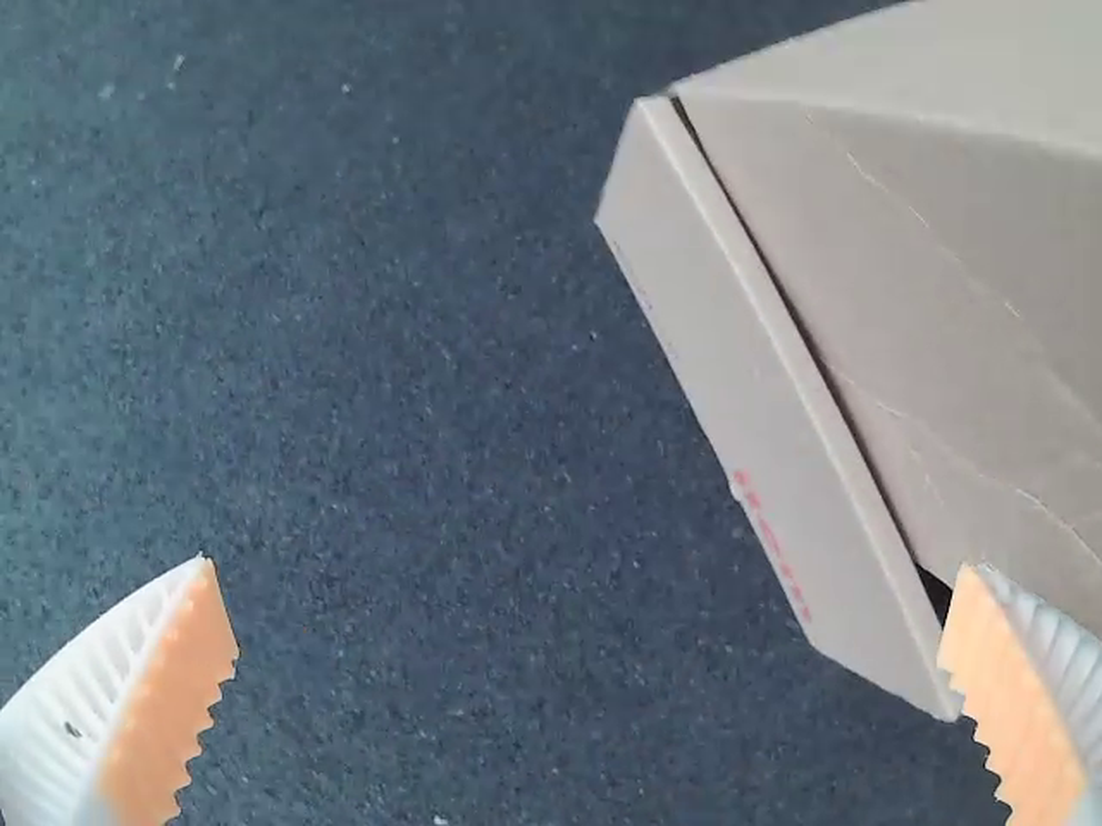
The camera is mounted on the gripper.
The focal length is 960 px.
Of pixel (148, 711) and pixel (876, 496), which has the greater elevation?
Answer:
Of pixel (148, 711) and pixel (876, 496), pixel (148, 711) is higher.
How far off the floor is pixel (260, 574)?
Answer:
Relative to the floor, the height of pixel (260, 574) is 0 millimeters.
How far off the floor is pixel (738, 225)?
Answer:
Relative to the floor, the height of pixel (738, 225) is 89 millimeters.
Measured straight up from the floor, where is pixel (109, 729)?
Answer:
Measured up from the floor, pixel (109, 729) is at 154 millimeters.
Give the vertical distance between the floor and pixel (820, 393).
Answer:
Pixel (820, 393) is 88 millimeters above the floor.
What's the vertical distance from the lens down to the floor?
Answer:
The lens's height over the floor is 247 millimeters.
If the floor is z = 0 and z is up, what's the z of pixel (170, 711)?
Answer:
Measured up from the floor, pixel (170, 711) is at 140 millimeters.
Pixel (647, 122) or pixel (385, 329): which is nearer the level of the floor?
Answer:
The one that's lower is pixel (385, 329).
